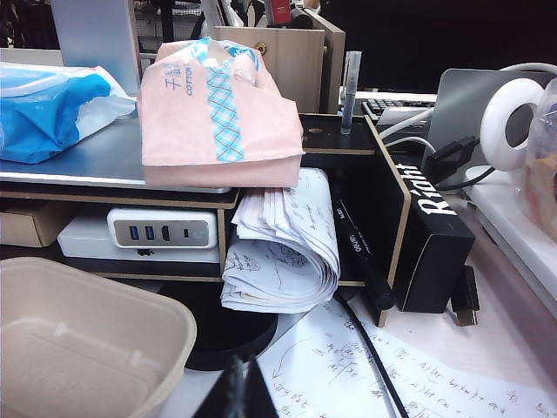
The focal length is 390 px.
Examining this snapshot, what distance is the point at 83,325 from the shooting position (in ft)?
0.978

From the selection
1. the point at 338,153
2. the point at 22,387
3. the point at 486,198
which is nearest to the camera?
the point at 22,387

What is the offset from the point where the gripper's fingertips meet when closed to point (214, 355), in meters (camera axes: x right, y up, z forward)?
(-0.039, -0.066, 0.180)

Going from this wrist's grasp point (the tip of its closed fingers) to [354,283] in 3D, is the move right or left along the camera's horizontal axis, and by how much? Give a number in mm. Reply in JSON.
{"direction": "right", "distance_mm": 64}

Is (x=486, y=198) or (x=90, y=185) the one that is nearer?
(x=90, y=185)

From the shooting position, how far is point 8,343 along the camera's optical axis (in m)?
0.289

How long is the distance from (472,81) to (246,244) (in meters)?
0.349

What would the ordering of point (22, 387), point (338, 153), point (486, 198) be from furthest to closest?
1. point (486, 198)
2. point (338, 153)
3. point (22, 387)

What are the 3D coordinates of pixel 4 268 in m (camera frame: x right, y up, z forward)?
(-0.208, -0.045, 0.296)

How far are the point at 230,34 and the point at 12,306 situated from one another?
12.57 inches

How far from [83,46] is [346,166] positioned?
0.274m

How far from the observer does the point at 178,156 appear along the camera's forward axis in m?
0.248

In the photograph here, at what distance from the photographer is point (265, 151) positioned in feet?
0.864

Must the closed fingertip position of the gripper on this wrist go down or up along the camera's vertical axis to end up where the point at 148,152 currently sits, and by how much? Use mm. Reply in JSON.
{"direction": "up", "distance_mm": 71}

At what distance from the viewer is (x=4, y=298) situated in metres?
0.295

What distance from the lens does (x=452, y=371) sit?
288 mm

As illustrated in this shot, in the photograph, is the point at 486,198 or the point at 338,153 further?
the point at 486,198

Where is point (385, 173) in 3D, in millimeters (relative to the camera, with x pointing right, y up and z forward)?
(82, 28, 320)

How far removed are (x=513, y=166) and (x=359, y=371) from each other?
0.258 meters

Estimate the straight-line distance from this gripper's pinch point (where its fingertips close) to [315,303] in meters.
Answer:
0.184

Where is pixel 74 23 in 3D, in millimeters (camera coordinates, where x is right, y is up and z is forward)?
(-194, 171, 368)

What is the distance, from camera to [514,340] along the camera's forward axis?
12.49 inches

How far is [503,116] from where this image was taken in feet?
1.248

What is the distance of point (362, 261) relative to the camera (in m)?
0.307

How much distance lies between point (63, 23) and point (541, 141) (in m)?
0.443

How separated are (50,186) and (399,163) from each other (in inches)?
13.48

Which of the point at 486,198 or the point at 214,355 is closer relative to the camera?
the point at 214,355
